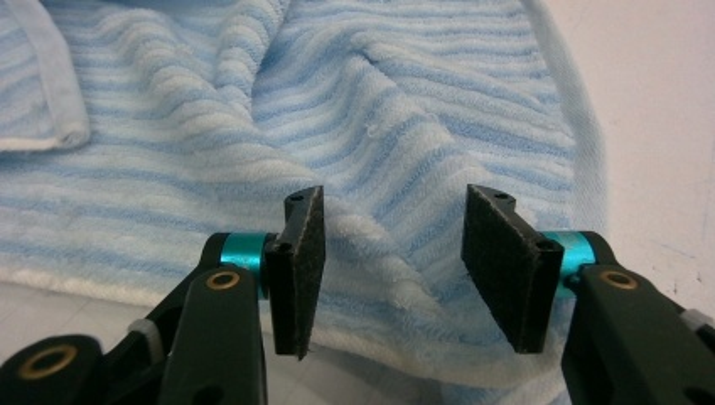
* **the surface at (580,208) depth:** 13.2 cm
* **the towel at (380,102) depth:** 15.1 cm
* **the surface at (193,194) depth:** 13.6 cm
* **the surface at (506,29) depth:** 20.8 cm
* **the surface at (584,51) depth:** 19.5 cm
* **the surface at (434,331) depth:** 9.5 cm
